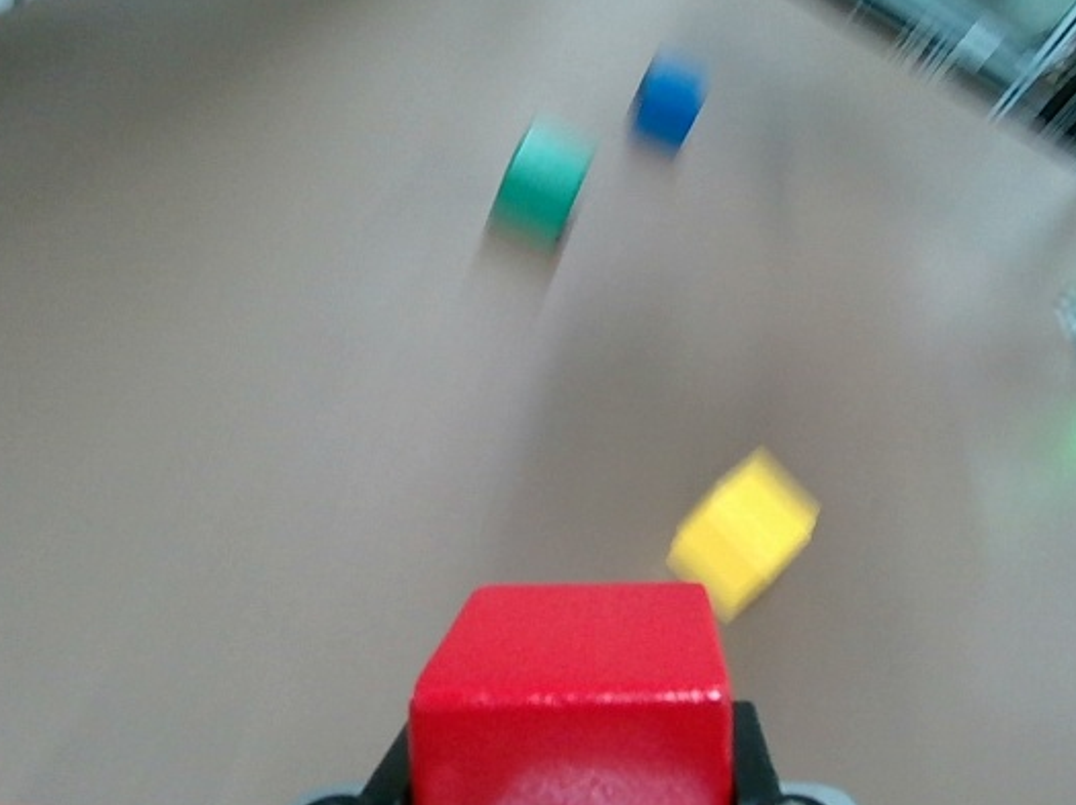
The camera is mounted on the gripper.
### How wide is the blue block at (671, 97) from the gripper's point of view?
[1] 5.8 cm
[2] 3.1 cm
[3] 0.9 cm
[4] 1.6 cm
[1] 5.8 cm

